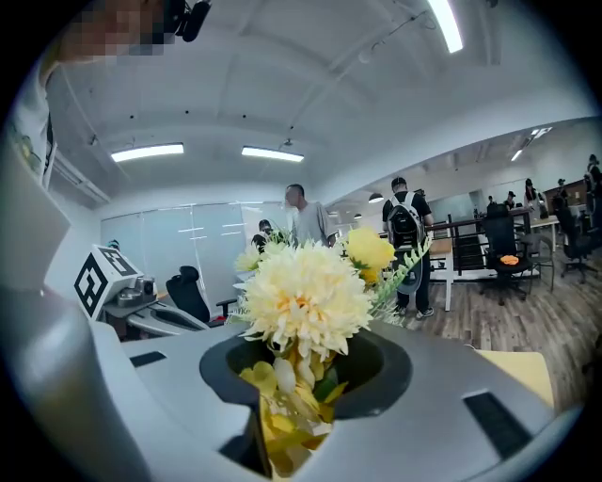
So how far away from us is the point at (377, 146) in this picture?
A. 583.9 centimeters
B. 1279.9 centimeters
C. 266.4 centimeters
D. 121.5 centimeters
C.
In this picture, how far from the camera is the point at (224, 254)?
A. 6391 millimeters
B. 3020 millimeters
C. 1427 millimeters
B.
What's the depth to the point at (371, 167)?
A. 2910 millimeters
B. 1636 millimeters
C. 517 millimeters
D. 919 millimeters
A.
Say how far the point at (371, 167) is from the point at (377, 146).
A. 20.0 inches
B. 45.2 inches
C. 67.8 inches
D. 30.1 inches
A.
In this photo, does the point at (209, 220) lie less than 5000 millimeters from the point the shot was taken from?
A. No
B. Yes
B.
